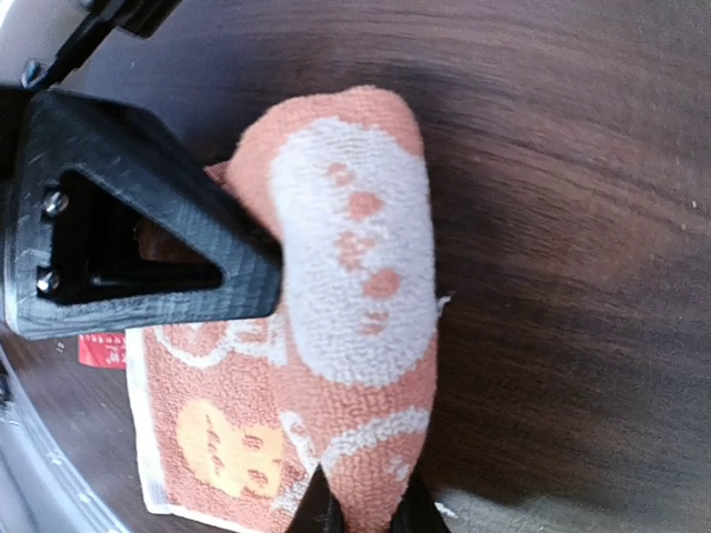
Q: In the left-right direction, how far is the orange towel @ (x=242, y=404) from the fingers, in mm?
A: 40 mm to the left, more or less.
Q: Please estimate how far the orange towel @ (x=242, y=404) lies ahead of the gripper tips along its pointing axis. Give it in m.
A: That'd be 0.022 m.
